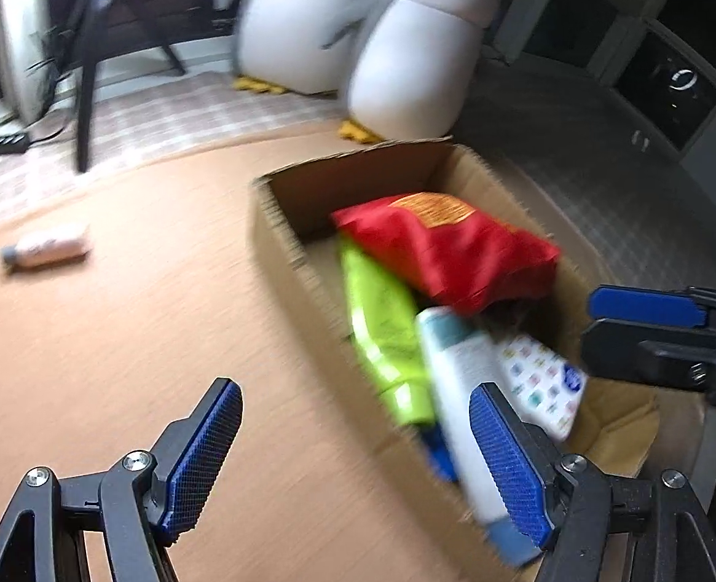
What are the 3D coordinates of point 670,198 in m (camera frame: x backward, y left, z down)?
(-0.629, -0.716, -0.206)

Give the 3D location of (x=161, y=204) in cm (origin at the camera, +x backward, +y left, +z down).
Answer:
(-24.9, 14.5, -6.3)

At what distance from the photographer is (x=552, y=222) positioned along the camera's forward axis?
0.370m

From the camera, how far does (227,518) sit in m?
0.158

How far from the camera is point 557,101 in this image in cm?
67.0

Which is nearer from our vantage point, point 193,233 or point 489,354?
point 489,354

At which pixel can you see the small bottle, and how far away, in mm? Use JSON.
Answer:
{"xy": [47, 247], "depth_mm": 187}

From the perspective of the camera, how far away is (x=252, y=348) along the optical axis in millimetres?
213

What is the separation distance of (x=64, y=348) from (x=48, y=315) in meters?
0.028

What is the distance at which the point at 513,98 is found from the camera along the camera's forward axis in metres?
0.573

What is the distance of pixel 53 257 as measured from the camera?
0.635 ft

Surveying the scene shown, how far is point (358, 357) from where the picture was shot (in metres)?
0.157

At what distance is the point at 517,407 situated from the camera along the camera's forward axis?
192 mm

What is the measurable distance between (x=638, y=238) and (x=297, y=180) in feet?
1.663

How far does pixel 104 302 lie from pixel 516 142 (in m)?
0.508

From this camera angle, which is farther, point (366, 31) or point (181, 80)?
point (181, 80)

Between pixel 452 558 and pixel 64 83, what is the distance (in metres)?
0.555

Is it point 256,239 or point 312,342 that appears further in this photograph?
point 256,239
